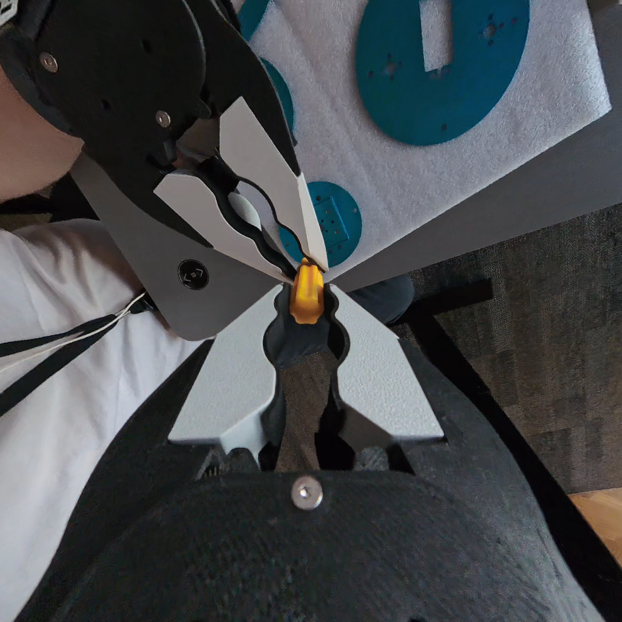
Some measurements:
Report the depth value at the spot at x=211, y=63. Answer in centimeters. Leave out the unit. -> 10.8
